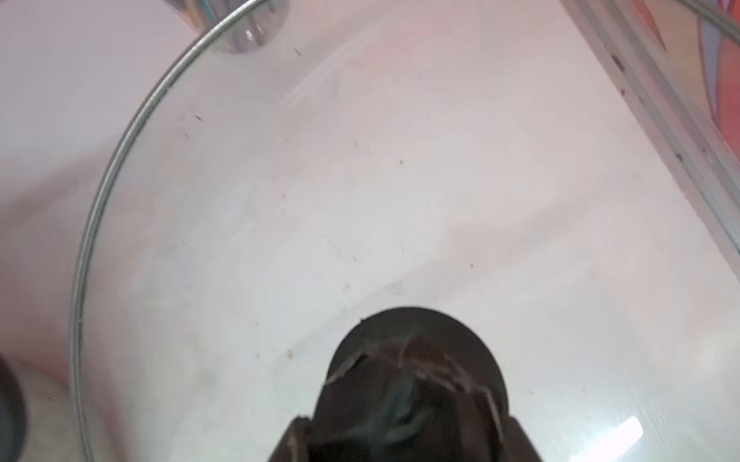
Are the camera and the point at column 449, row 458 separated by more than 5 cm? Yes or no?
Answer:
Yes.
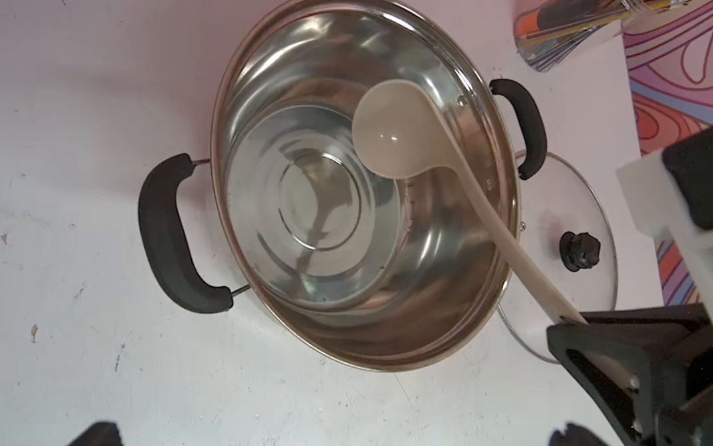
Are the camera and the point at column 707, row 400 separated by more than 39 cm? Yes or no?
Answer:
No.
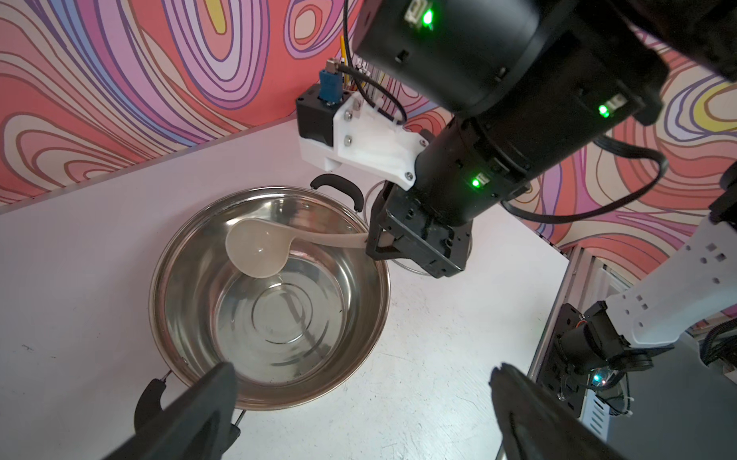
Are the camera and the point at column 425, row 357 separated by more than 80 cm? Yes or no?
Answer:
No.
